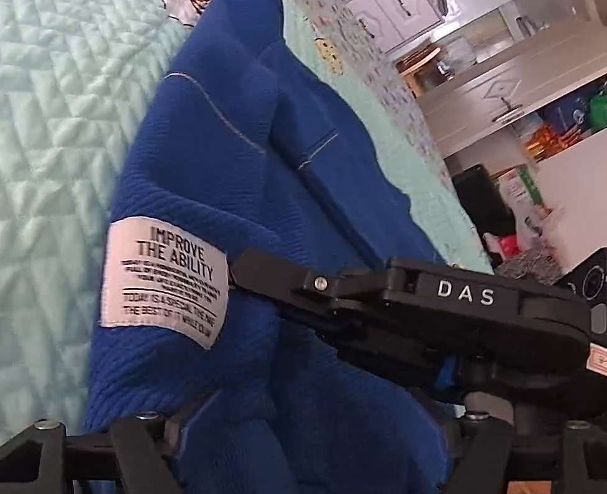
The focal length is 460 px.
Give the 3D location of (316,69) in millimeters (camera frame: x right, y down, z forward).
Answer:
(17, -240, 594)

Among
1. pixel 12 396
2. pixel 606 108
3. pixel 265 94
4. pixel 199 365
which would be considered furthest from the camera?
pixel 606 108

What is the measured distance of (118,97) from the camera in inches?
8.31

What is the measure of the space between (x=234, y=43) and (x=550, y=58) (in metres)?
3.00

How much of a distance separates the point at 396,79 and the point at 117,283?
1.43m

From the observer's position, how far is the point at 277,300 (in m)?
0.20

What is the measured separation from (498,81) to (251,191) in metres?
3.02

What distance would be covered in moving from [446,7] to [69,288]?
259.9 centimetres

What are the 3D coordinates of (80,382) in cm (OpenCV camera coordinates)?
(-7.0, 4.1, 12.8)

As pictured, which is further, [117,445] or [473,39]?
[473,39]

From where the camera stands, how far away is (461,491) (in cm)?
6.5

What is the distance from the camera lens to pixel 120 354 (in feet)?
0.44

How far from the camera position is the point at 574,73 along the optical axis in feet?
7.54

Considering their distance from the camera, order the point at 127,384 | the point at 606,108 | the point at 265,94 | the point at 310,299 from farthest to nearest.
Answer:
the point at 606,108, the point at 265,94, the point at 310,299, the point at 127,384

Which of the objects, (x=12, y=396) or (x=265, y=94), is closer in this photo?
(x=12, y=396)

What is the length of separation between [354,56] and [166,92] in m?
0.84

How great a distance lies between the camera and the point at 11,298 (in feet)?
0.39

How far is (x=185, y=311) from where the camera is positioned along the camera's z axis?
0.525 ft

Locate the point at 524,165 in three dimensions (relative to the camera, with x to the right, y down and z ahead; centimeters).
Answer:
(118.1, -45.4, 226.6)

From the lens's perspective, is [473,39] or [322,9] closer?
[322,9]

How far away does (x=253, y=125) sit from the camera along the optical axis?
0.927 ft

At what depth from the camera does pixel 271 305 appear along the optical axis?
202mm

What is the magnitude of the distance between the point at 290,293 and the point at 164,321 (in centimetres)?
6.1
